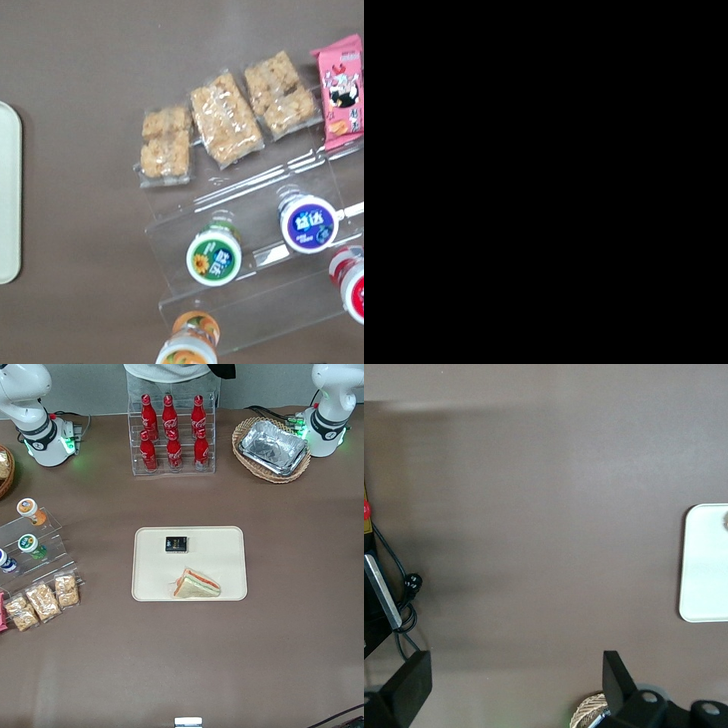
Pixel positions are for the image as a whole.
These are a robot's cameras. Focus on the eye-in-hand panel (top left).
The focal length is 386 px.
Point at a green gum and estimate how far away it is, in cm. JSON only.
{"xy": [213, 255], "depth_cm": 38.3}
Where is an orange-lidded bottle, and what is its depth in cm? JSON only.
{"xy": [188, 362], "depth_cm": 33.6}
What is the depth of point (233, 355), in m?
0.585
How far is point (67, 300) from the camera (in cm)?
58.6
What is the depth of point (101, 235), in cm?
56.4
